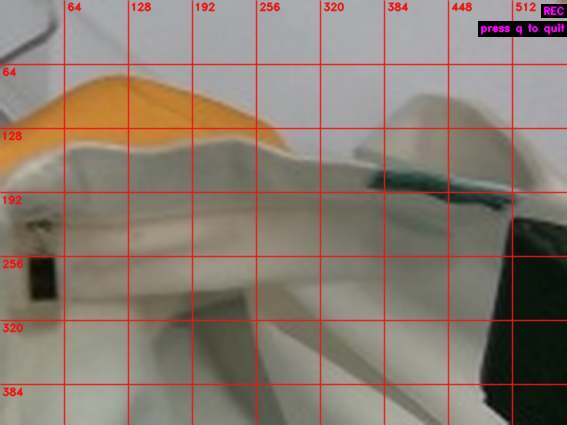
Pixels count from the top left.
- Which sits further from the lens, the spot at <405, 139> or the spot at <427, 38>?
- the spot at <427, 38>
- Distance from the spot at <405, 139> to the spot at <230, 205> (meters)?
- ~0.093 meters
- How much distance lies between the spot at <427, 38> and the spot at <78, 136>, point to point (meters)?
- ~0.208 meters
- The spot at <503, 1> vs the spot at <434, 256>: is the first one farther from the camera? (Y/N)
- Y
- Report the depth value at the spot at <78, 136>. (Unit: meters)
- ~0.214 meters
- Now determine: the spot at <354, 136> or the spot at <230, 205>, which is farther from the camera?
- the spot at <354, 136>
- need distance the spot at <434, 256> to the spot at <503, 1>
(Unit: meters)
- ~0.210 meters
